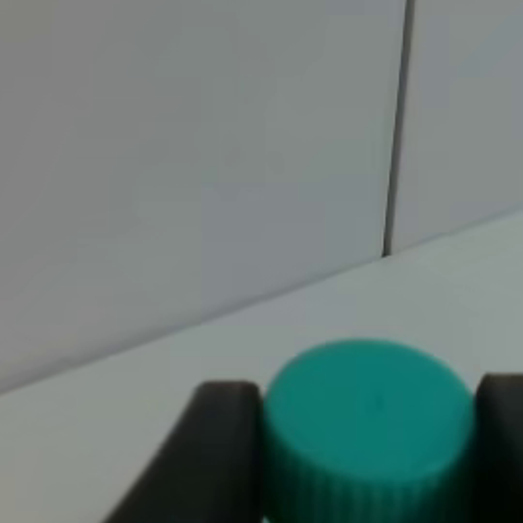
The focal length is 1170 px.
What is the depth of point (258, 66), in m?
0.451
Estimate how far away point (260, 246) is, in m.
0.500
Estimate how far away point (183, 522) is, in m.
0.092
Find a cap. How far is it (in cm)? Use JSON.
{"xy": [365, 452], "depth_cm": 10.7}
